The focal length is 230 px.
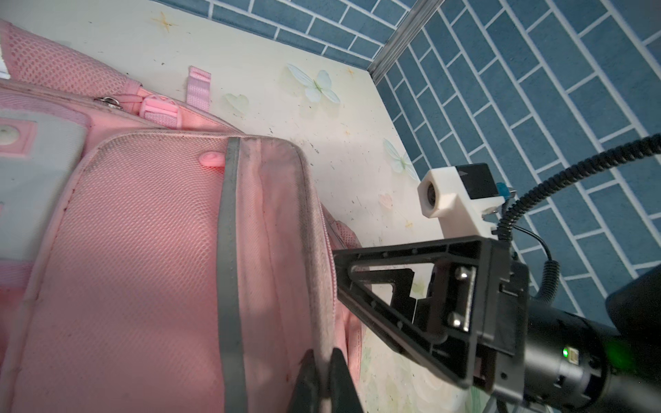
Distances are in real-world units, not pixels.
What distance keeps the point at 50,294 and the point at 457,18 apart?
70.6 centimetres

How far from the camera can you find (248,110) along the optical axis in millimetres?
339

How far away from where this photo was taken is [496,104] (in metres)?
0.456

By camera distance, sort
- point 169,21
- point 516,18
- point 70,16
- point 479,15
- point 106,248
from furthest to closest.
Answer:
point 479,15 > point 516,18 > point 169,21 > point 70,16 > point 106,248

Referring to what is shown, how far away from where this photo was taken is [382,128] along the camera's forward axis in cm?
53.9

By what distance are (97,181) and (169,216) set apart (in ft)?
0.175

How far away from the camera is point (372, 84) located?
0.587 m

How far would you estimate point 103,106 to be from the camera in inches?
7.74

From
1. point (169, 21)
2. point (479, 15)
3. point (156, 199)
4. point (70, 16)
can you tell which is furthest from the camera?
point (479, 15)

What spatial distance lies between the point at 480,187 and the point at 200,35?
41.6cm

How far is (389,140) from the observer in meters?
0.538

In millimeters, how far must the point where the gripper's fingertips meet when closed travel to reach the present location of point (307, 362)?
14

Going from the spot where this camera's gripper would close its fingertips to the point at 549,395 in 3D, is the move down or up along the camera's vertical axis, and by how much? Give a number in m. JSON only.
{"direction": "down", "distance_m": 0.040}

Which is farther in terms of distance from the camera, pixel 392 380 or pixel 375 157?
pixel 375 157

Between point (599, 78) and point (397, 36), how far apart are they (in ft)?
1.251

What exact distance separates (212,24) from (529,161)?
59.4 cm

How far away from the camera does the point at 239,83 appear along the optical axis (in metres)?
0.350

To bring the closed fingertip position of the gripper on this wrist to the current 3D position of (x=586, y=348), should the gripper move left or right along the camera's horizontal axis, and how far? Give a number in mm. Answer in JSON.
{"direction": "right", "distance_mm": 147}

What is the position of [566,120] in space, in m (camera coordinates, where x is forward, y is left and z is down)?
(0.389, -0.410, -0.158)

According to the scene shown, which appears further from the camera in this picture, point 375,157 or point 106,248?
point 375,157

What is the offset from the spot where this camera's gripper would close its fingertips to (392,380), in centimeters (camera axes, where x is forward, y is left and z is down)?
(21.3, -9.2, 15.1)

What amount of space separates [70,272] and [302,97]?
390 mm

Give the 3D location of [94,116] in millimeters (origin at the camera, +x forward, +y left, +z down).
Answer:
(187, 185, -79)

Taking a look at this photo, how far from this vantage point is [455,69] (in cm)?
49.9

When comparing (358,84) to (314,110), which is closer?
(314,110)

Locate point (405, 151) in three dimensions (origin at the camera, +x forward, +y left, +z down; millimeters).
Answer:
(558, -199, -155)

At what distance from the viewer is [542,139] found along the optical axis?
41.5 cm
